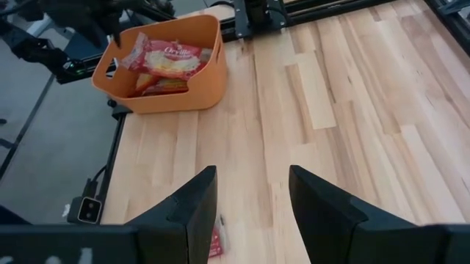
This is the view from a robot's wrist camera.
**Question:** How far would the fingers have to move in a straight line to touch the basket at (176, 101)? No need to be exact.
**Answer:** 43 cm.

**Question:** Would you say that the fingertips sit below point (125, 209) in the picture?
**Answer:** No.

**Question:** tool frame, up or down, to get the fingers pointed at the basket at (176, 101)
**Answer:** Down.

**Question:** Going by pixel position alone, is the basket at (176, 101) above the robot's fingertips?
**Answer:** Yes.

